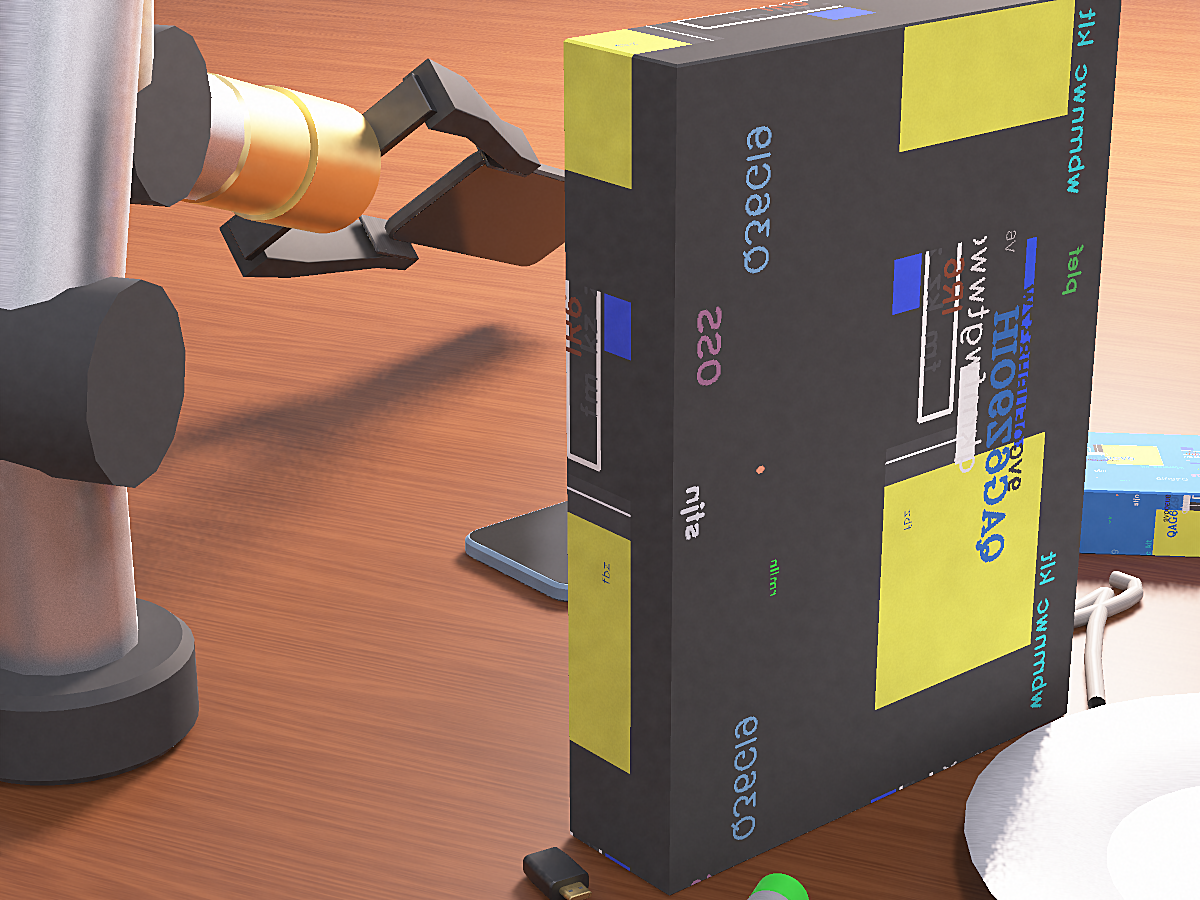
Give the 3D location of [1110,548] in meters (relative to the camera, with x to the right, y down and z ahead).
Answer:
(0.219, 0.042, 1.007)

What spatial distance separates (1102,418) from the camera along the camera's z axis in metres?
1.167

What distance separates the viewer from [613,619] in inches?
29.17

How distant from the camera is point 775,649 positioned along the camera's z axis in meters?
0.753

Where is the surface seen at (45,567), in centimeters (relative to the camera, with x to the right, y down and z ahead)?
(-19.1, 4.1, 81.0)

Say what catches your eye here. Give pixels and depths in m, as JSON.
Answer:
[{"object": "phone", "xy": [487, 213], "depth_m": 1.226}, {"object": "box", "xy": [822, 405], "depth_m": 0.735}]

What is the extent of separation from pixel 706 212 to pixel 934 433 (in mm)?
139

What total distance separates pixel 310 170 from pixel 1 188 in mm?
272

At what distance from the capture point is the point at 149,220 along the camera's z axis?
1517mm

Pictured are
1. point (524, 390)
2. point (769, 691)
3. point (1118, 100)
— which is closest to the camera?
point (769, 691)

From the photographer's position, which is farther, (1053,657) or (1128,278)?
(1128,278)

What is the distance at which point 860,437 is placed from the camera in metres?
0.751

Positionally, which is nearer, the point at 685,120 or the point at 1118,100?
the point at 685,120

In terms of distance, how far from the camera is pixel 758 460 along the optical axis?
0.723 m

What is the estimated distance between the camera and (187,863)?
773 millimetres

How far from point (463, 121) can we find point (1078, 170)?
0.384 meters

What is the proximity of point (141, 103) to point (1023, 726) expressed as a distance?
41.2 cm

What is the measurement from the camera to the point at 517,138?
1.175 metres
